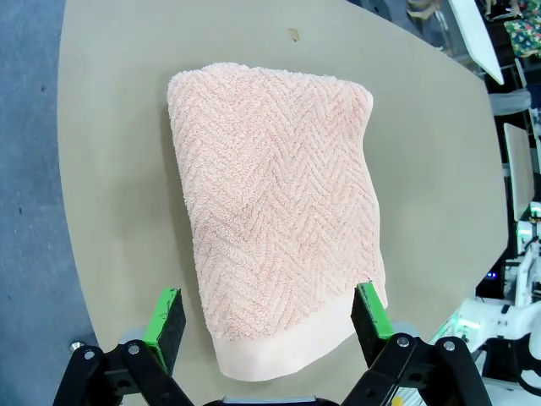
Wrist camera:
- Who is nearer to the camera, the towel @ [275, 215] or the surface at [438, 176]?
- The closer one is the towel @ [275, 215].
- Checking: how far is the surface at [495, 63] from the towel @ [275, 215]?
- Approximately 156.9 cm.
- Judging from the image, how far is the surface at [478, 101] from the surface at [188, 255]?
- It comes to 93.1 cm.
